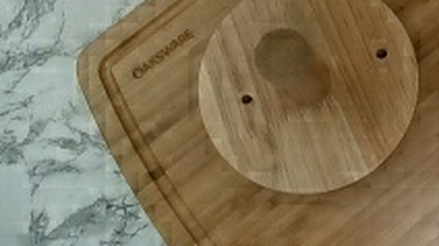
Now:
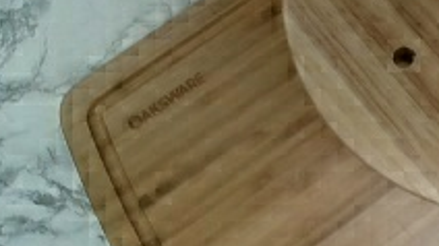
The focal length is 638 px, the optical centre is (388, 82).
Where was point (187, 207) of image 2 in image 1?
[184, 140]
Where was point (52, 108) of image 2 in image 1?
[71, 68]
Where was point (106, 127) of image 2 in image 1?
[115, 78]
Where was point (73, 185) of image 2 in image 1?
[91, 130]
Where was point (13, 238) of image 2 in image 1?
[45, 177]
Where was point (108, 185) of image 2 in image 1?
[119, 125]
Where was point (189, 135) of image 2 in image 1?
[183, 81]
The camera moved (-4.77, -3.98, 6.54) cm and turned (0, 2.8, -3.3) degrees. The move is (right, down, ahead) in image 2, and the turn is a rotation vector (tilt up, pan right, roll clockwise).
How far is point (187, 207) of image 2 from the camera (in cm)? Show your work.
Match in image 1: (184, 140)
Lens distortion: small
Corrected for the turn = (184, 140) rotated by (0, -2.8, 3.3) degrees = (146, 128)
Parallax in y = 128 - 207 = -79 px
Pixels from centre = 128 - 82 = 46 px
Depth = (focal length · move down - pixels from centre · move ahead) / parallax = (638 · (-3.98) - 46 · 6.54) / (-79) = (-2539.24 - 300.84) / (-79) = -2840.08 / (-79) = 36.0 cm
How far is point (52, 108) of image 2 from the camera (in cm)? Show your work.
Match in image 1: (71, 68)
Lens distortion: small
Corrected for the turn = (71, 68) rotated by (0, -2.8, 3.3) degrees = (33, 48)
Parallax in y = 48 - 108 = -60 px
Pixels from centre = 48 - 82 = -34 px
Depth = (focal length · move down - pixels from centre · move ahead) / parallax = (638 · (-3.98) - (-34) · 6.54) / (-60) = (-2539.24 - (-222.36)) / (-60) = -2316.88 / (-60) = 38.6 cm
